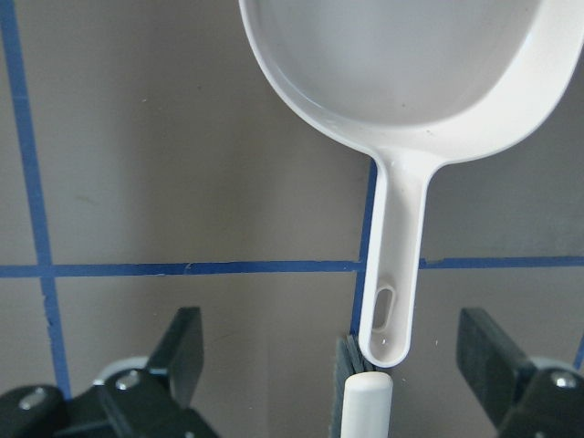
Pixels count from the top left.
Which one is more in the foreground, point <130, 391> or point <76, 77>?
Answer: The closer one is point <130, 391>.
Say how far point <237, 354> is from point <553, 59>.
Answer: Looks like 307 mm.
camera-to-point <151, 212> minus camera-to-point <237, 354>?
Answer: About -50 mm.
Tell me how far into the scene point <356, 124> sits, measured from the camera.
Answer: Estimated at 292 mm.
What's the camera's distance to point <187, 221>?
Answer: I'd estimate 295 mm.
